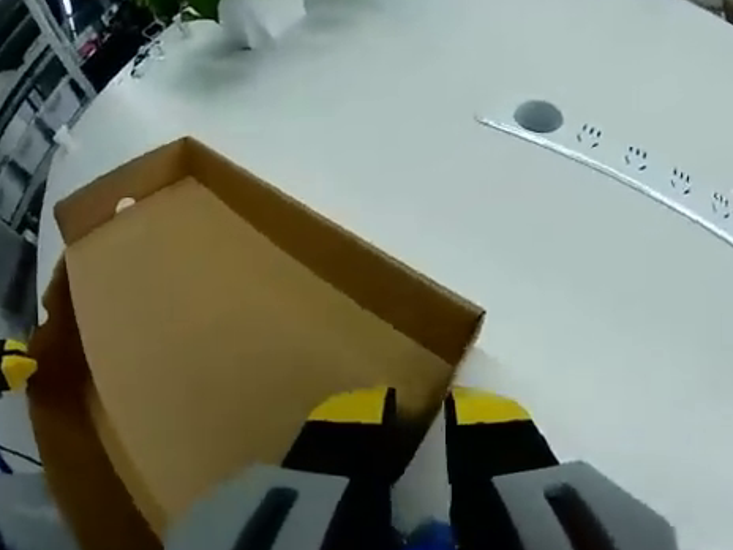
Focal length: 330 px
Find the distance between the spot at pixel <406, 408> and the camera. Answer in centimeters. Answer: 14.8 cm
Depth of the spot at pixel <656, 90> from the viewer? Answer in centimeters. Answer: 19.0 cm
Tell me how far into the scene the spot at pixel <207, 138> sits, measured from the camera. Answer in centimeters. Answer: 34.4 cm
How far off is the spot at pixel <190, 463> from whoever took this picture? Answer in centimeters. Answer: 12.6 cm
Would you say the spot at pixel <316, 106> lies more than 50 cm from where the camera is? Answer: no
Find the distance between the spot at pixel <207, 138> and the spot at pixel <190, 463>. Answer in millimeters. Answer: 348 mm
